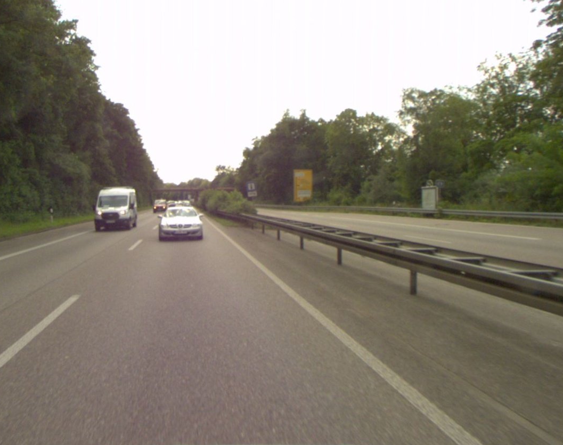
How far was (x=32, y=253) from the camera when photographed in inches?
604

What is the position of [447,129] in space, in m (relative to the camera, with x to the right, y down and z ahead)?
(14.38, -8.60, 48.28)

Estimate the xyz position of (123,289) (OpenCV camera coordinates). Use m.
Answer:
(-3.11, 1.30, 8.96)

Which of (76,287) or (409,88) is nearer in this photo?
(76,287)

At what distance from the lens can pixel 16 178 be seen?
30.8 metres

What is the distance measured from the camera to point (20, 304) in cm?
753

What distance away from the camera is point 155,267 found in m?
11.9

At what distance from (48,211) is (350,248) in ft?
107

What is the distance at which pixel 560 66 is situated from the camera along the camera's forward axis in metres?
24.8

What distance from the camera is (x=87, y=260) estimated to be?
43.5ft

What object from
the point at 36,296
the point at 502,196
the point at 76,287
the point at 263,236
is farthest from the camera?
the point at 502,196

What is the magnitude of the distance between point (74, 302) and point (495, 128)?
56.7 metres

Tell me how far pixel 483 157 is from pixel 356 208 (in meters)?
13.8

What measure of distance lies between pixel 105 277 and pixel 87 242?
31.8ft

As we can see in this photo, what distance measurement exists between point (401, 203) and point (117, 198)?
3107cm

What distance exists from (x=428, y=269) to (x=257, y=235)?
17318mm

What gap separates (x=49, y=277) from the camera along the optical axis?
33.8 feet

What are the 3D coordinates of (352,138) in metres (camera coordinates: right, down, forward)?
(9.04, -11.95, 71.48)

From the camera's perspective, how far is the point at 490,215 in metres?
33.9

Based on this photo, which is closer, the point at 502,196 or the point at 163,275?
the point at 163,275

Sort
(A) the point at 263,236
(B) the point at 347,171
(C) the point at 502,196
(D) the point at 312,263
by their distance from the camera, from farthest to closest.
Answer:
(B) the point at 347,171
(C) the point at 502,196
(A) the point at 263,236
(D) the point at 312,263

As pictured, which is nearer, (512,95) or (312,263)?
(312,263)

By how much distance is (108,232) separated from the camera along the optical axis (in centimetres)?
2550
